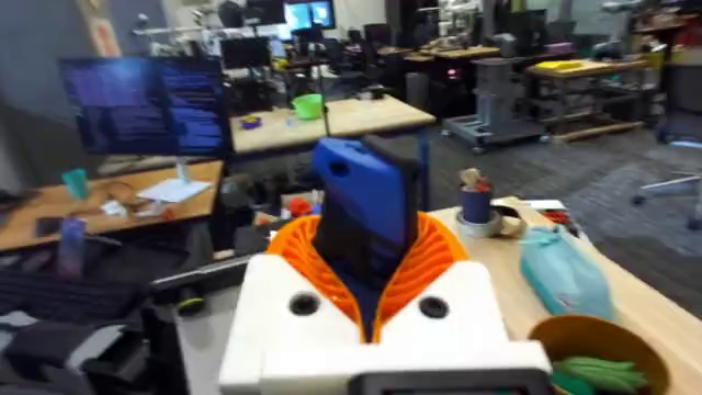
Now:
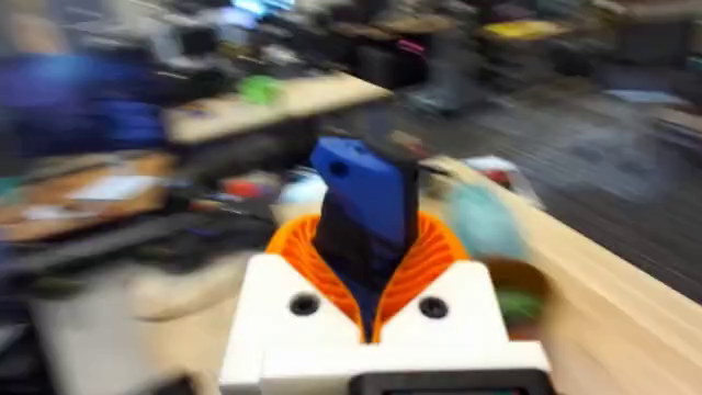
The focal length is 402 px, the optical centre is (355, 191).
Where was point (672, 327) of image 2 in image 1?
out of view
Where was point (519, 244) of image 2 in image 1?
[603, 302]
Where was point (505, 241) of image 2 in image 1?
[588, 298]
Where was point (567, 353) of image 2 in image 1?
out of view
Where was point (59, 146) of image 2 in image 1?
[131, 147]
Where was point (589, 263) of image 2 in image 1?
[682, 333]
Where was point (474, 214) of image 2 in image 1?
[553, 264]
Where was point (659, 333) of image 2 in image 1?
out of view
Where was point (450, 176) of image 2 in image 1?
[518, 218]
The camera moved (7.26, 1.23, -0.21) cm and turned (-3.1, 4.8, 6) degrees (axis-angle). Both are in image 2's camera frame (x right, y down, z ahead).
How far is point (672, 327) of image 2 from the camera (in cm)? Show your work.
In image 1: out of view, so can't triangulate
Depth by eye ≈ 51.1 cm
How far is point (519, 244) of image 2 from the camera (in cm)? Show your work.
In image 1: (603, 302)
Lens distortion: small
Corrected for the turn = (603, 302) rotated by (3.1, -4.8, -6) degrees = (565, 251)
Shift in x = 565 − 519 = 46 px
Pixels from centre = 565 − 355 = 210 px
Depth = (focal length × move right − pixels from centre × move ahead) / shift = (402 × 7.26 − 210 × (-0.21)) / 46 = (2918.52 − (-44.1)) / 46 = 2962.62 / 46 = 64.4 cm
